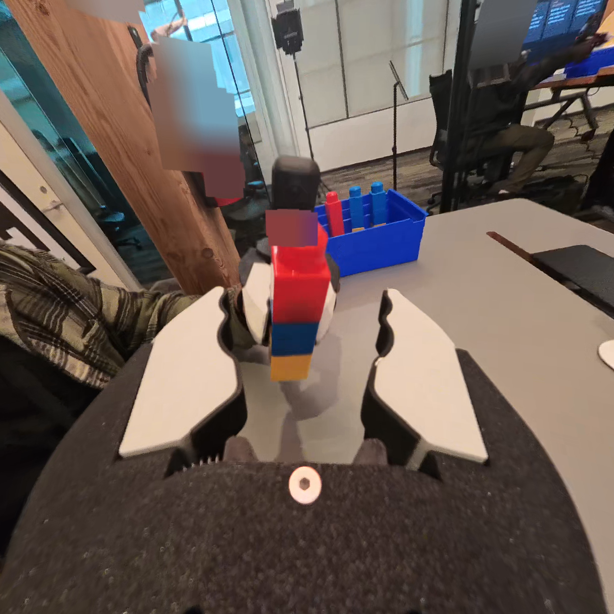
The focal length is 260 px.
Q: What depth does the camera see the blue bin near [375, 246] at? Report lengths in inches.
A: I'd estimate 20.5 inches.
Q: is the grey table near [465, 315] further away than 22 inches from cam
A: no
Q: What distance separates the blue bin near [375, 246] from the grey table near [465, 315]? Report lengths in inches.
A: About 8.3 inches apart.
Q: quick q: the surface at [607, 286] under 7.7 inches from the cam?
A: no
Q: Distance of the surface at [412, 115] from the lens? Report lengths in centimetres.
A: Approximately 430.2 centimetres.
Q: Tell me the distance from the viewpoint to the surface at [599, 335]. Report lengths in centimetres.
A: I'd say 33.6 centimetres.
